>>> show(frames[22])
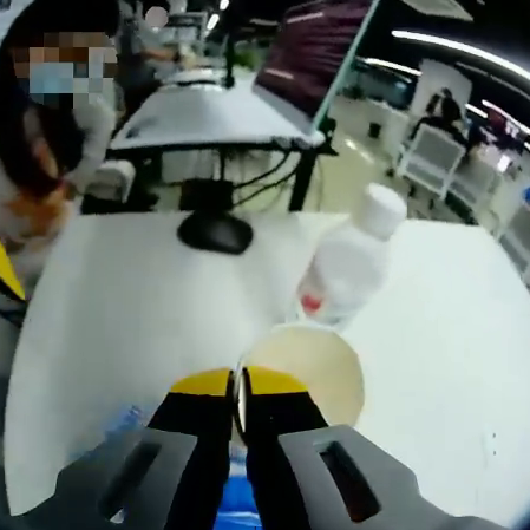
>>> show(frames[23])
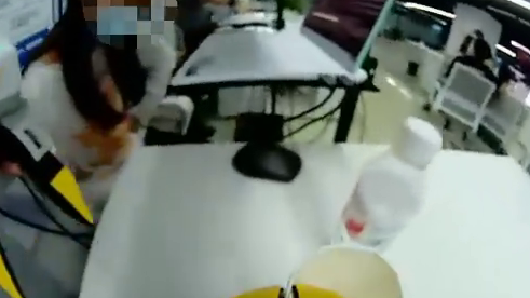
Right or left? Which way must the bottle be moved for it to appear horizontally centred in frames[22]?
Left

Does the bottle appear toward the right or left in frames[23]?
Right

